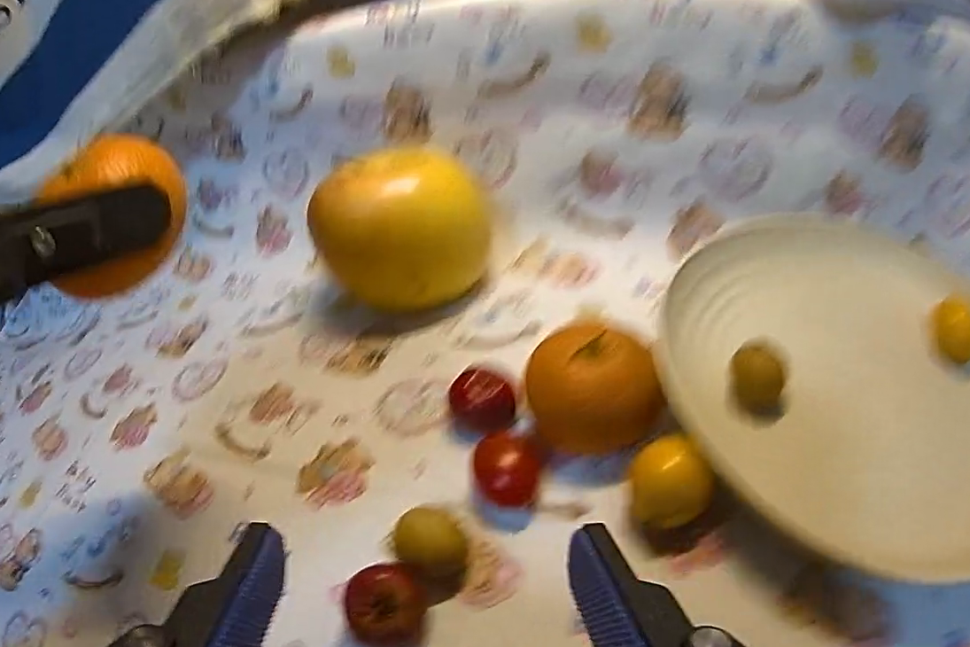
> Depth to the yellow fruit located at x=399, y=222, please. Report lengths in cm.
23.2
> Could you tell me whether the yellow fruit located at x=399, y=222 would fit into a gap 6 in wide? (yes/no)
yes
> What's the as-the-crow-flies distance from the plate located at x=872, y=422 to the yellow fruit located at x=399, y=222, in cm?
21.6
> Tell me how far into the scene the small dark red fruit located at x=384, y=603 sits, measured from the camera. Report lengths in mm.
148
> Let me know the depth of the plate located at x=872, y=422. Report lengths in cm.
15.8
